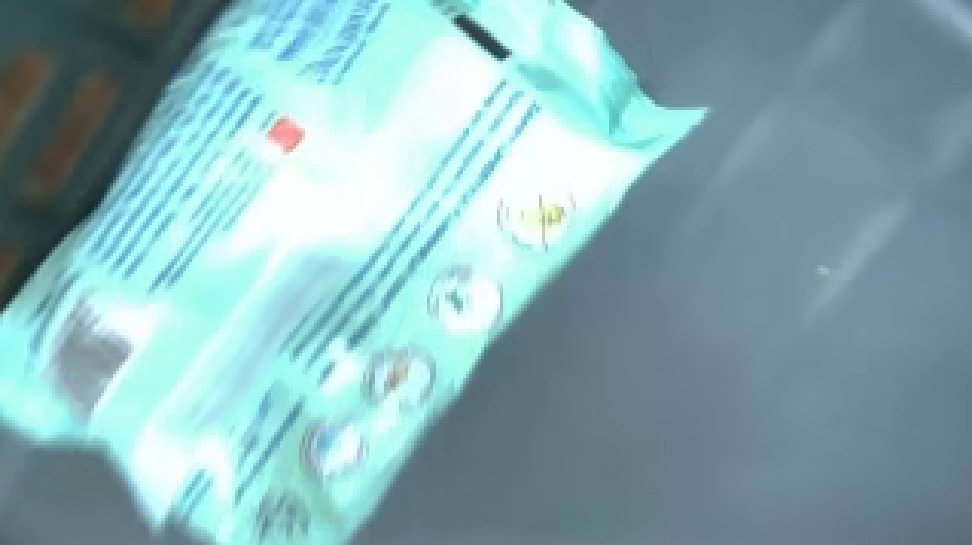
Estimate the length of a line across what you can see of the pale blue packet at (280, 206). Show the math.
Real span ≈ 7.6 cm
Endpoints: (157, 106), (474, 364)
Span in the image = √((474 - 157)² + (364 - 106)²) = 409 px
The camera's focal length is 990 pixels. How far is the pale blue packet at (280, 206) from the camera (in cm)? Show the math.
Depth = focal length · real span / span in the image = 990 · 7.6 / 409 = 18.4 cm
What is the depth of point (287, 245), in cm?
17.9
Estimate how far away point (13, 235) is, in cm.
18.3
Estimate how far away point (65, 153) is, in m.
0.179
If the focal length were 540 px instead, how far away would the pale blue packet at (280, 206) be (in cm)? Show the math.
Depth = focal length · real span / span in the image = 540 · 7.6 / 409 = 10.0 cm
